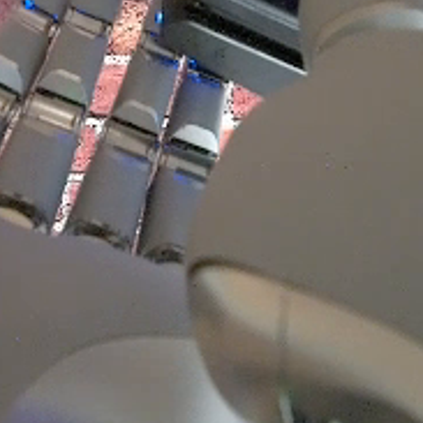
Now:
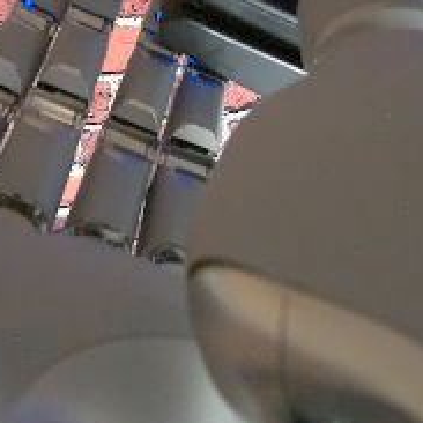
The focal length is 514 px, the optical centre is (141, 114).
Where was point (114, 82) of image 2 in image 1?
hidden
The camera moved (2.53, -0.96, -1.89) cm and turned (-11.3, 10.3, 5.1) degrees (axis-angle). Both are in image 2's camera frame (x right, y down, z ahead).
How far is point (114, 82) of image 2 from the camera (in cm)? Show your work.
Same point in image 1: hidden, so can't triangulate
Depth: about 63.8 cm
